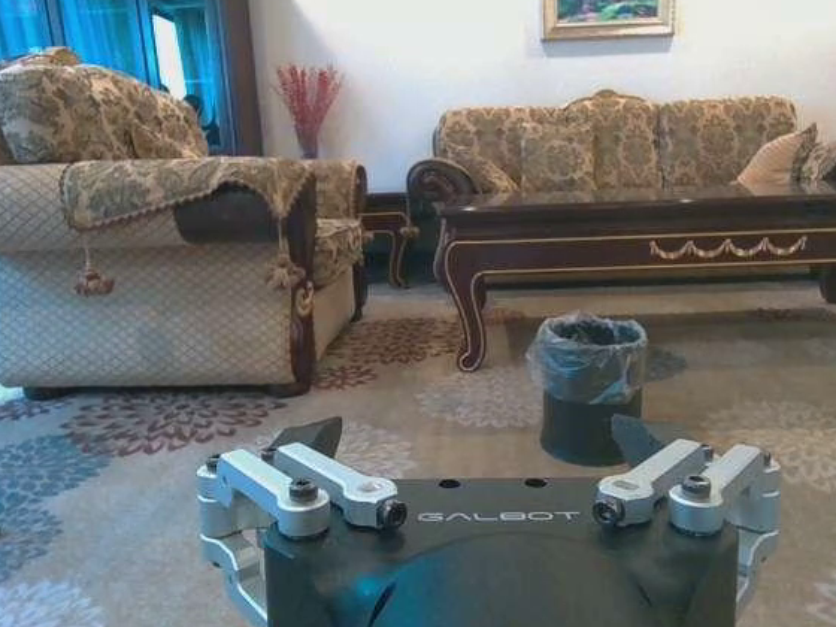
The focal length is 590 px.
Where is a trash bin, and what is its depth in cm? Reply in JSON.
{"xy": [587, 359], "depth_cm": 119.4}
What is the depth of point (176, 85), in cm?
336.2
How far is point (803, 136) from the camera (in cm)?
291.6
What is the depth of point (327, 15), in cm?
359.0
